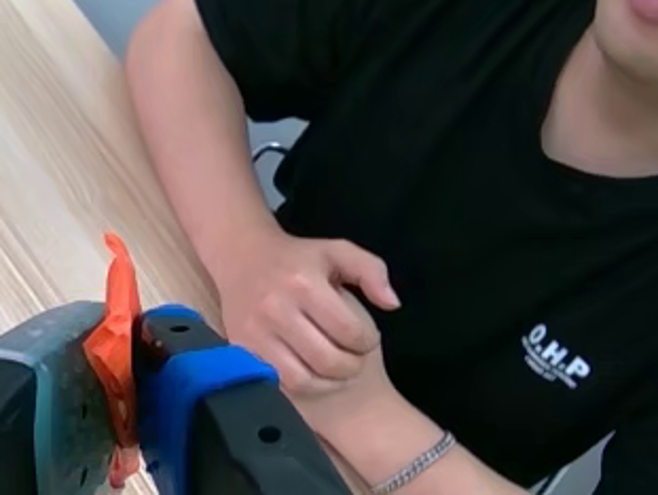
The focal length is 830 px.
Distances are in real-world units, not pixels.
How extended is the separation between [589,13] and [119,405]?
54.0 cm

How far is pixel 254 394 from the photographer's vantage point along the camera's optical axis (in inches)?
3.85

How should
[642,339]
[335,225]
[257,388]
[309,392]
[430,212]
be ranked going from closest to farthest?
[257,388]
[309,392]
[642,339]
[430,212]
[335,225]

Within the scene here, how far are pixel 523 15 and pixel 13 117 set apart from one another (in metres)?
0.36

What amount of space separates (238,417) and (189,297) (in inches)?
19.49

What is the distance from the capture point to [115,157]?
2.070ft

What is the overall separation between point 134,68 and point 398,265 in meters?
0.27

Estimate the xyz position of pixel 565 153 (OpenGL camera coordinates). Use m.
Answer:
(0.156, 0.062, -0.591)

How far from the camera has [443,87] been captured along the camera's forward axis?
24.21 inches

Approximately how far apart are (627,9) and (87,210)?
35.7 centimetres

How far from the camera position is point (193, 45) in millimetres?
663

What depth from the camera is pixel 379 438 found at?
547mm

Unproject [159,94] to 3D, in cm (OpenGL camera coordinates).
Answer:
(-13.3, 12.0, -64.8)

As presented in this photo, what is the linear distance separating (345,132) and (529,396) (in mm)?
242

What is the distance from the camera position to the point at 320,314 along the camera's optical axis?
51.5 cm

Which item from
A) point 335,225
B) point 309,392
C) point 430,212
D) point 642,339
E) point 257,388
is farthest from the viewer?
point 335,225

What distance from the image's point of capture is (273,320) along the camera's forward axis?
1.697 feet

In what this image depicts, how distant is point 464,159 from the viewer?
0.61 m

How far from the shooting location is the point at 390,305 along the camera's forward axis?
1.764 feet

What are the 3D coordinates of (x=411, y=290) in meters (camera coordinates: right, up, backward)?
(0.061, -0.034, -0.652)

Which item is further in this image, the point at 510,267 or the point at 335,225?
the point at 335,225

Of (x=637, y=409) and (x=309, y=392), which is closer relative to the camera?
(x=309, y=392)

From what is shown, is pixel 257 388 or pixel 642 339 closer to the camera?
pixel 257 388
